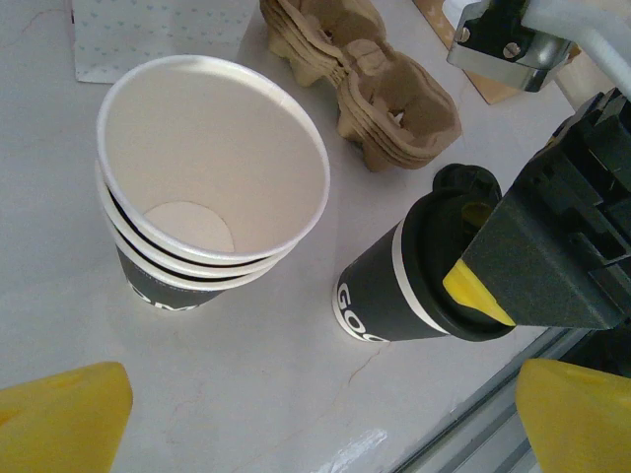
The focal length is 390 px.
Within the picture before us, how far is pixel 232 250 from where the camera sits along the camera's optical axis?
24.2 centimetres

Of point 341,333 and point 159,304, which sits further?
point 341,333

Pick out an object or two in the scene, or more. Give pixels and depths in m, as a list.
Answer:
- coffee [380, 296]: 0.238 m
- cardboard carrier [380, 89]: 0.371 m

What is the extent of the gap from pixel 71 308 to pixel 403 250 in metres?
0.196

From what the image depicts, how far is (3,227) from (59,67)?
0.129 m

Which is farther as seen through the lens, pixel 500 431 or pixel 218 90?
pixel 500 431

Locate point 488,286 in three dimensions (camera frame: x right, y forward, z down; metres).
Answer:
(0.070, 0.156, 0.020)

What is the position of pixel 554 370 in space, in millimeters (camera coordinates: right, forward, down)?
(51, 82, 28)

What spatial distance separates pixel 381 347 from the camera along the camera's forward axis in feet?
1.006

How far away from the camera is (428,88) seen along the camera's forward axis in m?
0.365

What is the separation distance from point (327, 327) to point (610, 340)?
0.327 m

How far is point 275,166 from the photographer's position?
0.192 meters

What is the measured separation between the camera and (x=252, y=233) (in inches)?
8.76

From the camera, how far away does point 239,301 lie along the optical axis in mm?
271

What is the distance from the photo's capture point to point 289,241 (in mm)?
141

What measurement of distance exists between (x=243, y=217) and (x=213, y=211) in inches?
1.08

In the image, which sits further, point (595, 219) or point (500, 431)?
point (500, 431)

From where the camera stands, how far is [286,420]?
0.255 meters
